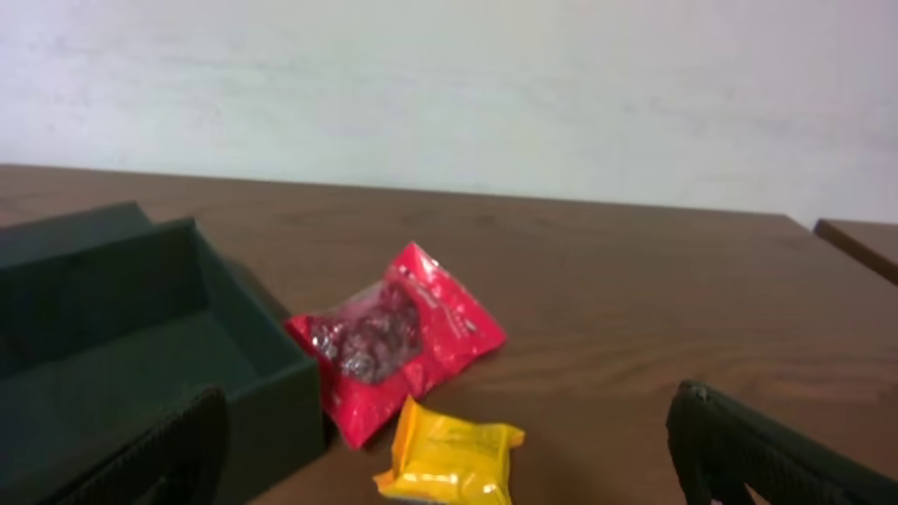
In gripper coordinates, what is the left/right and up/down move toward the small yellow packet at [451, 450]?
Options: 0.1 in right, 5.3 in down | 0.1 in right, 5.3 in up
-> 0.1 in right, 5.3 in down
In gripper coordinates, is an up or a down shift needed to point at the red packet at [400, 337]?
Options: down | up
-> down
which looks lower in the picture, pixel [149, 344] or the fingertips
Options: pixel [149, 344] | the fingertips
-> the fingertips
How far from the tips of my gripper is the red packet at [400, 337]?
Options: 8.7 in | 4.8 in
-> 8.7 in
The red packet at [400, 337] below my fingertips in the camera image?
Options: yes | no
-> no
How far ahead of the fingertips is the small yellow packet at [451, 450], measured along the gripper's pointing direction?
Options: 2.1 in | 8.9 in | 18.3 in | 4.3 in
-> 4.3 in
